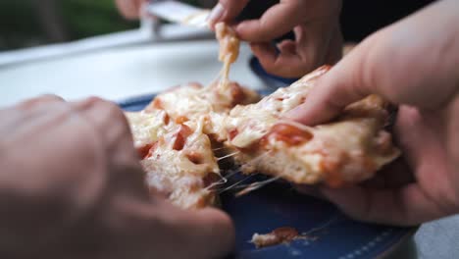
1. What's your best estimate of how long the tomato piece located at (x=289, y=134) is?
About 2.6 centimeters
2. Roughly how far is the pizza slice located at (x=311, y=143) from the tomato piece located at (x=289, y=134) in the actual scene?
About 1.9 centimeters
